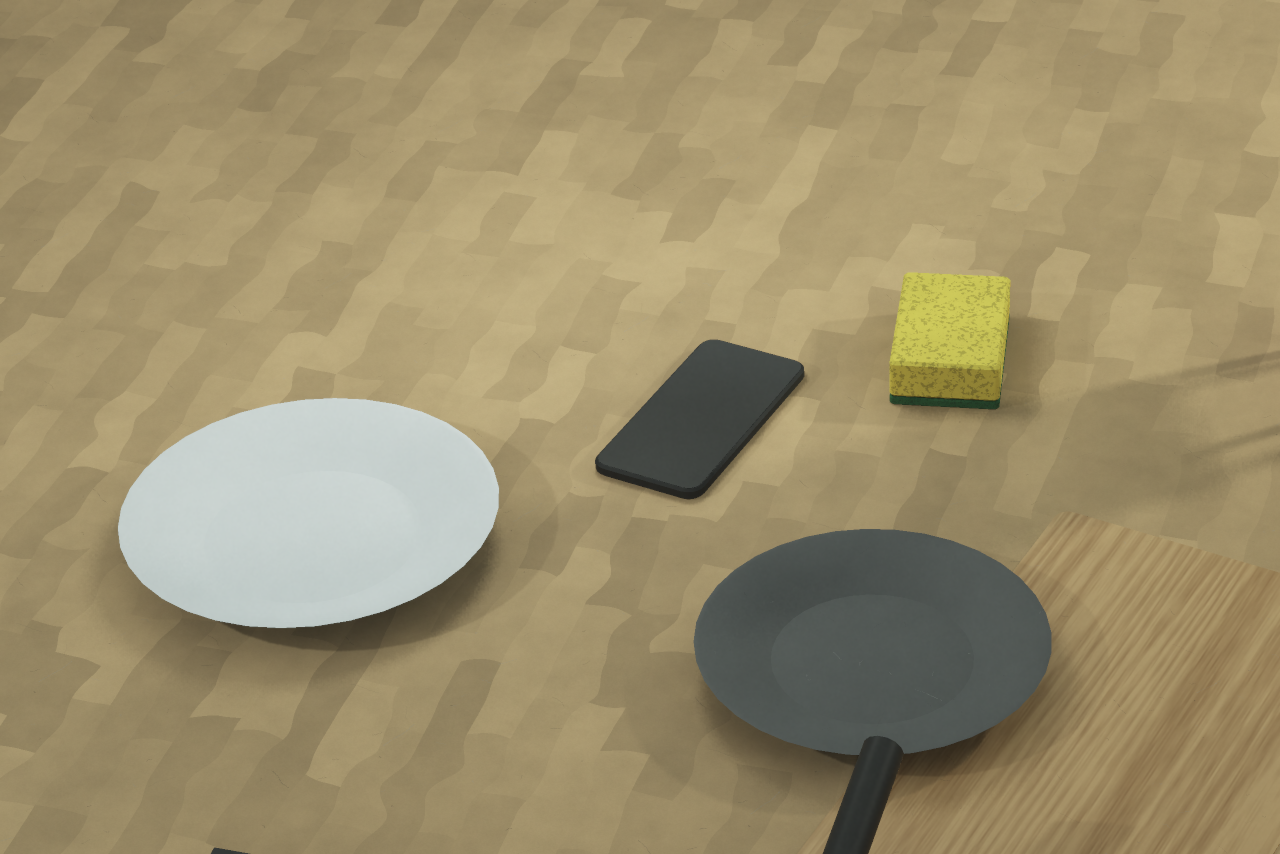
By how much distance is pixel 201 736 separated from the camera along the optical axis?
1.813m

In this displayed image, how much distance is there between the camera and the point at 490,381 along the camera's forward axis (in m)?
2.085

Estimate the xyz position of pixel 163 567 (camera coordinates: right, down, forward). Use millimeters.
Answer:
(-281, 83, 1915)

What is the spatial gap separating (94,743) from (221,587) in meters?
0.142

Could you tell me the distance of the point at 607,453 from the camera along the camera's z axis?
2001 millimetres

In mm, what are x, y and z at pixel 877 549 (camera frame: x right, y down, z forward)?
(139, 72, 1898)

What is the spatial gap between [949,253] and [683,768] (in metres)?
0.544

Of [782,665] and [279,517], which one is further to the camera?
[279,517]

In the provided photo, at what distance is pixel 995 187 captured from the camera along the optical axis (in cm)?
225.1

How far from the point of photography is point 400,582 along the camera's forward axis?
6.247 ft

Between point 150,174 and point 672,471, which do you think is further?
point 150,174

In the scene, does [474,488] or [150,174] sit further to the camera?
[150,174]

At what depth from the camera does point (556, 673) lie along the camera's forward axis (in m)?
1.844

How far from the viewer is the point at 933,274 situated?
210.4 centimetres

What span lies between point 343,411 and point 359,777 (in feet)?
1.056

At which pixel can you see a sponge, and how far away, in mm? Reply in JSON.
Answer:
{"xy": [950, 341], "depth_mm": 2041}

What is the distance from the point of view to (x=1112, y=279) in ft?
7.052

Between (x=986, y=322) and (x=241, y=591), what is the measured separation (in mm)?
504
